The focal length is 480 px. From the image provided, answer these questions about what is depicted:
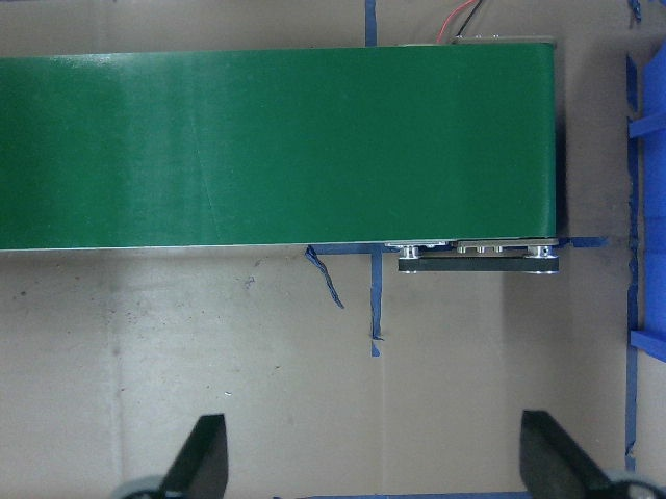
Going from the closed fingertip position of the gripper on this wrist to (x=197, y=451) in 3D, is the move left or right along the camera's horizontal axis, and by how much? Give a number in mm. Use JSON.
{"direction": "left", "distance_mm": 47}

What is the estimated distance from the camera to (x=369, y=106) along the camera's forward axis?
373mm

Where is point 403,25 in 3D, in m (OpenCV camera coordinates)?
(0.062, -0.203, 0.437)

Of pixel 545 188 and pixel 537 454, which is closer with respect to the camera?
pixel 537 454

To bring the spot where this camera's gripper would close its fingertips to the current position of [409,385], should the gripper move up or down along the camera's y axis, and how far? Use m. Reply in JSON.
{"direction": "down", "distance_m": 0.070}

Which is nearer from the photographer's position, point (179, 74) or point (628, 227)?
point (179, 74)

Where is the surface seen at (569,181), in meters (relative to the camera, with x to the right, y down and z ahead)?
(0.215, -0.062, 0.443)

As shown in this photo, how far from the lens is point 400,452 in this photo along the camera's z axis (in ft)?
1.50

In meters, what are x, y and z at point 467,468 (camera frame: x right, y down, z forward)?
(0.125, 0.207, 0.457)

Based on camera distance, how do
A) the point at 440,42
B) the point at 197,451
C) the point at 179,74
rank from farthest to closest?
the point at 440,42, the point at 179,74, the point at 197,451

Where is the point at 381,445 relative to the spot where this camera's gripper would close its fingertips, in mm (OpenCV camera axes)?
(32, 127, 296)

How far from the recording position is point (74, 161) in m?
0.38

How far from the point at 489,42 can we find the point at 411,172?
0.15 meters

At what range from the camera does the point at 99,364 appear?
0.45 metres

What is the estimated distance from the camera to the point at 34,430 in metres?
0.46

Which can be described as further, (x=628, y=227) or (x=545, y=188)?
(x=628, y=227)

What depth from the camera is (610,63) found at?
43.7 cm

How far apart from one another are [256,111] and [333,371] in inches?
9.54

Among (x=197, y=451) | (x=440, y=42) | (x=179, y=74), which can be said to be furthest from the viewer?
(x=440, y=42)

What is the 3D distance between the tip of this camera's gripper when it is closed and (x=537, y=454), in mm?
52

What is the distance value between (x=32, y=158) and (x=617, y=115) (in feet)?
1.64

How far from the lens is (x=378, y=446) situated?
1.498 feet

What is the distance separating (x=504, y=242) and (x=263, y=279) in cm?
21.4

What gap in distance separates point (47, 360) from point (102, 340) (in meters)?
0.06

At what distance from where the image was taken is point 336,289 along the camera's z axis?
17.71 inches

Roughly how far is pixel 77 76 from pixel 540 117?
1.177ft

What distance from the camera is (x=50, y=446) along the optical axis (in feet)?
1.50
